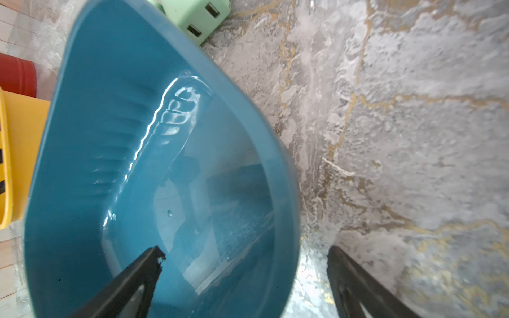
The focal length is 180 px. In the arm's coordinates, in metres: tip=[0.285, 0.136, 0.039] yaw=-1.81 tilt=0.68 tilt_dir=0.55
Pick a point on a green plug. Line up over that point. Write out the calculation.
Green plug: at (197, 16)
Going straight down, the gripper lands at: (266, 238)
Gap right in the image ≈ -0.041 m
Gap up in the image ≈ 0.137 m
Image right, in the arm's axes = (cos(yaw), sin(yaw)) = (cos(-1.81), sin(-1.81)) = (-0.237, -0.972)
Image up, in the arm's axes = (-sin(yaw), cos(yaw)) = (0.972, -0.237)
Move = gap right × image right + gap up × image up = -0.041 × (-0.237, -0.972) + 0.137 × (0.972, -0.237) = (0.143, 0.007) m
Goal = tip + move = (0.285, 0.136) + (0.143, 0.007) = (0.428, 0.143) m
Distance to move = √(0.143² + 0.007²) = 0.143 m
Lined up before moving (within 0.02 m)? 0.143 ≥ 0.02, so no
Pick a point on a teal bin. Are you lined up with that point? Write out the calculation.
Teal bin: at (165, 167)
Going straight down, the gripper lands at: (266, 238)
Gap right in the image ≈ -0.098 m
Gap up in the image ≈ 0.041 m
Image right, in the arm's axes = (cos(yaw), sin(yaw)) = (cos(-1.81), sin(-1.81)) = (-0.237, -0.972)
Image up, in the arm's axes = (-sin(yaw), cos(yaw)) = (0.972, -0.237)
Move = gap right × image right + gap up × image up = -0.098 × (-0.237, -0.972) + 0.041 × (0.972, -0.237) = (0.063, 0.086) m
Goal = tip + move = (0.285, 0.136) + (0.063, 0.086) = (0.348, 0.222) m
Distance to move = √(0.063² + 0.086²) = 0.107 m
Lined up (within 0.02 m)? 0.107 ≥ 0.02, so no
